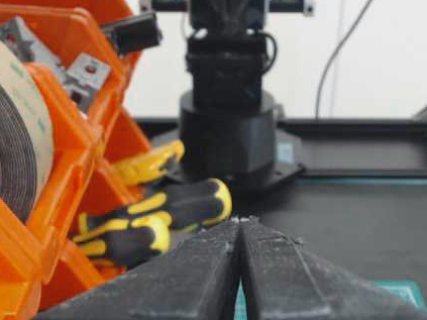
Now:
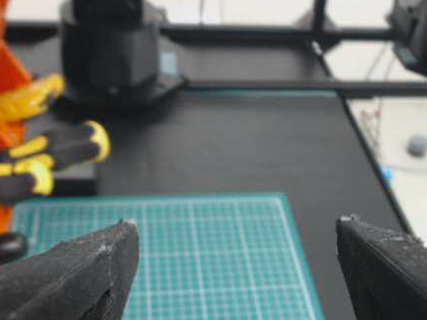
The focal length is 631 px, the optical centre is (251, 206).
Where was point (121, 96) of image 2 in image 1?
[237, 183]
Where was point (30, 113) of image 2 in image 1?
[149, 177]
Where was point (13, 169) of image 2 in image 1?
[130, 224]
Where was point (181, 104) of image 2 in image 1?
[299, 191]
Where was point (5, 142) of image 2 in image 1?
[122, 201]
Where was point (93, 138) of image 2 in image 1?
[215, 194]
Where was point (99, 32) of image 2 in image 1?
[218, 118]
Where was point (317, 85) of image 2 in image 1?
out of view
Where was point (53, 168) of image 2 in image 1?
[172, 227]
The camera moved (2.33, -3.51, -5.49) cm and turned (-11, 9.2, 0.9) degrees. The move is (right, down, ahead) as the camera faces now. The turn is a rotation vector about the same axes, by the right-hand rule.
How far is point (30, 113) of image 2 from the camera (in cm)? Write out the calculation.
In image 1: (149, 177)
Lens distortion: small
Without the rotation = (149, 177) rotated by (11, -9.2, -0.9) degrees = (35, 51)
Disparity in y = 51 - 113 = -62 px
Pixels from centre = 51 - 206 = -155 px
Depth = (focal length * move down - pixels from centre * move ahead) / disparity = (631 * (-3.51) - (-155) * (-5.49)) / (-62) = (-2214.81 - 850.95) / (-62) = -3065.76 / (-62) = 49.4 cm
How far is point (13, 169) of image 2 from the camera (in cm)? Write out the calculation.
In image 1: (130, 224)
Lens distortion: small
Without the rotation = (130, 224) rotated by (11, -9.2, -0.9) degrees = (17, 103)
Disparity in y = 103 - 169 = -66 px
Pixels from centre = 103 - 206 = -103 px
Depth = (focal length * move down - pixels from centre * move ahead) / disparity = (631 * (-3.51) - (-103) * (-5.49)) / (-66) = (-2214.81 - 565.47) / (-66) = -2780.28 / (-66) = 42.1 cm
